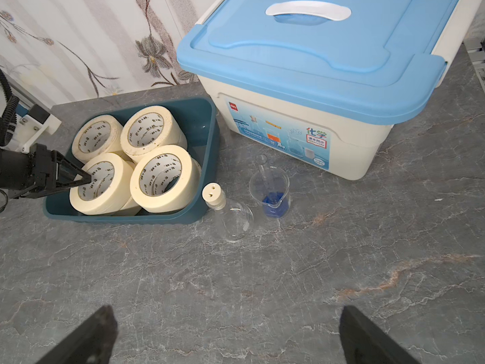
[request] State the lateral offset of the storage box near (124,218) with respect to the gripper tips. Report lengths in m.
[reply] left 0.176m
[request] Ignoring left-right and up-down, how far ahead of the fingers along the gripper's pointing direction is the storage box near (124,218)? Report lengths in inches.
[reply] 10.4in
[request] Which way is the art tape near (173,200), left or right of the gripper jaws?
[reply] left
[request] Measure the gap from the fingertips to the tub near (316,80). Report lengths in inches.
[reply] 9.2in
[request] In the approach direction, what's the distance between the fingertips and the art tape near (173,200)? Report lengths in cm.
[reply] 25.7cm
